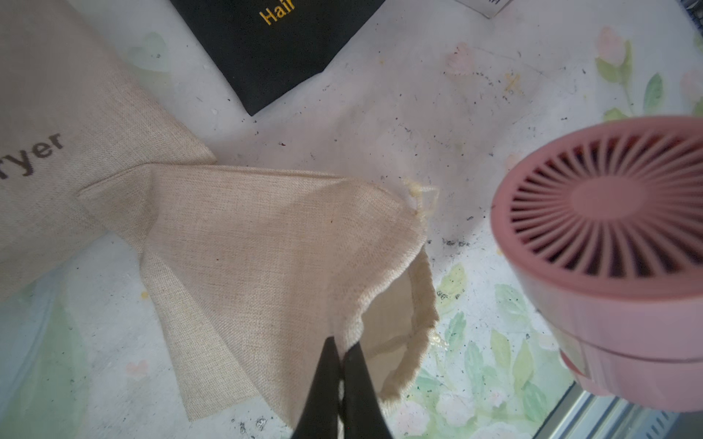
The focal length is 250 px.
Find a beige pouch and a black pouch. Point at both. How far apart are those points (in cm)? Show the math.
Beige pouch: pixel (230, 276), depth ≈ 15.0 cm
Black pouch: pixel (269, 41), depth ≈ 22.6 cm
Offset in the image plane ≈ 18.3 cm
Depth offset = 22.6 − 15.0 = 7.6 cm
Total distance = √(offset in the image plane² + depth offset²) = √(18.3² + 7.6²) = 19.8 cm
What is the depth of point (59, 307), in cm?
20.3
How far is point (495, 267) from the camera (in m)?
0.269
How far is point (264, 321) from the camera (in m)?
0.135
